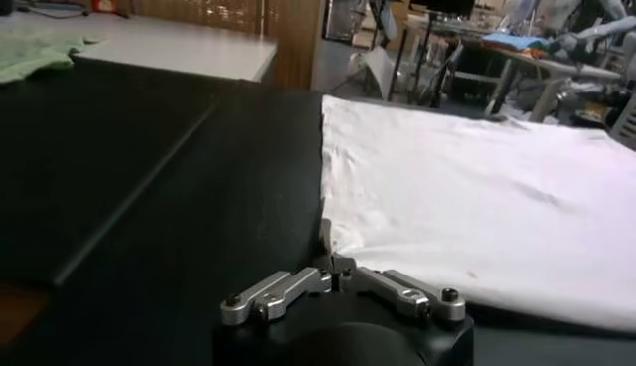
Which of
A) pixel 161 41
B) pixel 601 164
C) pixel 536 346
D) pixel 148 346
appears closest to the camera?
pixel 148 346

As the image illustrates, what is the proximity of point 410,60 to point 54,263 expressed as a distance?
13.138ft

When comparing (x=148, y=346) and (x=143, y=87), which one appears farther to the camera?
(x=143, y=87)

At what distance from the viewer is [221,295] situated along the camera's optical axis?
0.23 meters

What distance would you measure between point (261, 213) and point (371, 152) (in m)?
0.20

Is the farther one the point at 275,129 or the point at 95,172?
the point at 275,129

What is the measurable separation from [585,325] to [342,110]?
0.43m

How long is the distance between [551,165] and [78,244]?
0.60 metres

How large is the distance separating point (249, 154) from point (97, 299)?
232 millimetres

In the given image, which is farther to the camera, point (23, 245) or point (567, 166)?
point (567, 166)

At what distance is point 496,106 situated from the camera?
2380mm

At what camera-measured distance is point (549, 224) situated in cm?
35.8

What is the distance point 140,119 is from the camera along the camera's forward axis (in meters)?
0.45

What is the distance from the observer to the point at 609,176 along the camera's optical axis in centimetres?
48.8

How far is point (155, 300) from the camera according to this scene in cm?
22.2

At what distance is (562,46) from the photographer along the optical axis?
2312 millimetres

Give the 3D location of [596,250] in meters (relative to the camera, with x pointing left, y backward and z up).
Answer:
(-0.282, -0.328, -0.067)

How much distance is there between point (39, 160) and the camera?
338mm

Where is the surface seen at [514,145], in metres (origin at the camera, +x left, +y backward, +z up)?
(-0.328, -0.544, 0.065)

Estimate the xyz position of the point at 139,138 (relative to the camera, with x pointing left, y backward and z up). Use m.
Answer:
(0.223, -0.404, 0.057)

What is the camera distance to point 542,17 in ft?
8.21

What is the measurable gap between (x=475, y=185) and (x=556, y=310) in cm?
18.0

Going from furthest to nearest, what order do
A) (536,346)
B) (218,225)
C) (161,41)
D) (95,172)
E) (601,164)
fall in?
(161,41) > (601,164) > (95,172) > (218,225) > (536,346)
